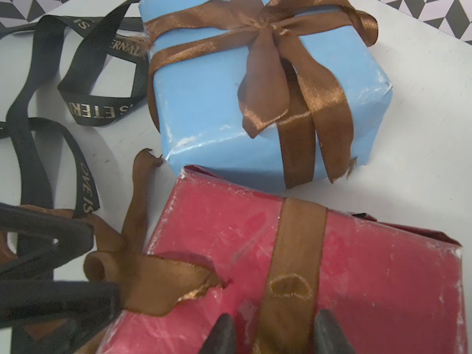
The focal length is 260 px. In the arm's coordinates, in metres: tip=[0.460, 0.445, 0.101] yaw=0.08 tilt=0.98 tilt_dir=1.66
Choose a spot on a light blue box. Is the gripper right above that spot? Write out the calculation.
Light blue box: pixel (205, 138)
Where the gripper would land: (267, 326)
Error right in the picture ~ -0.033 m
Error up in the picture ~ 0.087 m
Picture right, in the arm's axes = (cos(yaw), sin(yaw)) = (cos(0.08), sin(0.08)) = (0.997, 0.080)
Picture up, in the arm's axes = (-sin(yaw), cos(yaw)) = (-0.080, 0.997)
Move = error right * picture right + error up * picture up = -0.033 * (0.997, 0.080) + 0.087 * (-0.080, 0.997) = (-0.040, 0.084) m
Target = tip + move = (0.460, 0.445) + (-0.040, 0.084) = (0.420, 0.529) m
Length of the move = sqrt((-0.040)**2 + 0.084**2) = 0.093 m
Lined up (within 0.02 m)? 0.093 >= 0.02, so no
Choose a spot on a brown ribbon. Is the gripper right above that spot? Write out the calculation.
Brown ribbon: pixel (289, 93)
Where the gripper would land: (267, 326)
Error right in the picture ~ 0.015 m
Error up in the picture ~ 0.111 m
Picture right, in the arm's axes = (cos(yaw), sin(yaw)) = (cos(0.08), sin(0.08)) = (0.997, 0.080)
Picture up, in the arm's axes = (-sin(yaw), cos(yaw)) = (-0.080, 0.997)
Move = error right * picture right + error up * picture up = 0.015 * (0.997, 0.080) + 0.111 * (-0.080, 0.997) = (0.006, 0.112) m
Target = tip + move = (0.460, 0.445) + (0.006, 0.112) = (0.466, 0.557) m
Length of the move = sqrt(0.006**2 + 0.112**2) = 0.112 m
Lined up (within 0.02 m)? 0.112 >= 0.02, so no
